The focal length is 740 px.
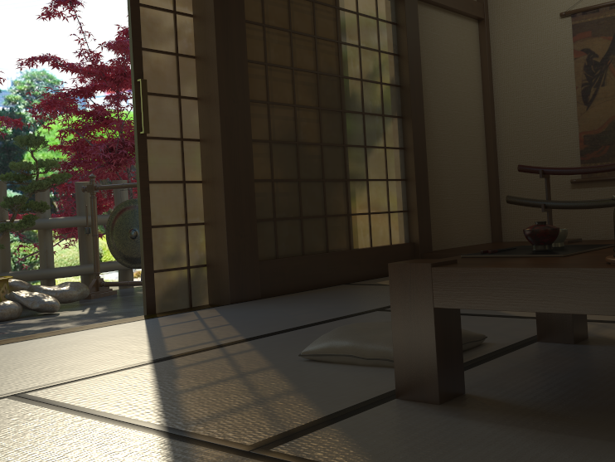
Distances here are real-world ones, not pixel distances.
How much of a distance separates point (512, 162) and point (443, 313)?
5.22 metres

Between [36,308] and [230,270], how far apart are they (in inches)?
66.7

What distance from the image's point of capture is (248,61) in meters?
4.56

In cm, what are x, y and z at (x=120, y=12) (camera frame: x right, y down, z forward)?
(-271, -316, 1057)

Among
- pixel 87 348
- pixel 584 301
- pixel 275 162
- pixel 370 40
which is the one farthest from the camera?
pixel 370 40

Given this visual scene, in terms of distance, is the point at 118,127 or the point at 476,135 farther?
the point at 118,127

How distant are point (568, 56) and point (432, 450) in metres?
5.64

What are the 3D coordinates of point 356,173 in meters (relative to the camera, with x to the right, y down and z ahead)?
(0.36, -0.42, 5.37)

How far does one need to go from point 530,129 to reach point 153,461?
5.79m

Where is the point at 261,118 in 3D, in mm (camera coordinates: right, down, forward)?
(-292, -716, 4643)

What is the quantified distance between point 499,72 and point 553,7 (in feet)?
2.42

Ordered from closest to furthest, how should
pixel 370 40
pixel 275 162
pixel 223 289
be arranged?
pixel 223 289 → pixel 275 162 → pixel 370 40

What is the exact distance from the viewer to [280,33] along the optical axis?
4797 millimetres

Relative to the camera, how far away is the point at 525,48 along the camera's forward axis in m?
6.63

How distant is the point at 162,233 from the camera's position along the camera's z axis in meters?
4.17

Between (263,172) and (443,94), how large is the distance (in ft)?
7.72

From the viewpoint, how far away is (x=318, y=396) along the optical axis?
6.52 feet

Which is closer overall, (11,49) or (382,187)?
(382,187)

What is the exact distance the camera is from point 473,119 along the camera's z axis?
6.70m

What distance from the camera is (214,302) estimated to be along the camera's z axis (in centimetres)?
436

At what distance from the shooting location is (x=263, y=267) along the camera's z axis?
455 centimetres

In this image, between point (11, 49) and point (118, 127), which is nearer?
point (118, 127)

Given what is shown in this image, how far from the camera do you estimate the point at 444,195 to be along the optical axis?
247 inches
